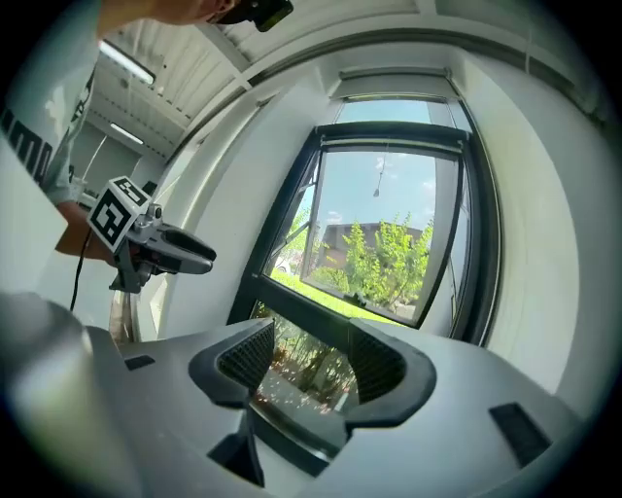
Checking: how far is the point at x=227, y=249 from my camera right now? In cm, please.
Its depth is about 46.9 centimeters.
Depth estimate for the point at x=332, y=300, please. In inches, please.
Maybe 29.7 inches.
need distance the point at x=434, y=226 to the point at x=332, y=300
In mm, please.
Looks like 606 millimeters.
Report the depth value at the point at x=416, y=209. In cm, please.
Its depth is about 55.5 centimeters.
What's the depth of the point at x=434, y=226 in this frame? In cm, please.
About 51.7 centimeters from the camera.
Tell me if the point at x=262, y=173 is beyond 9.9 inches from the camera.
yes
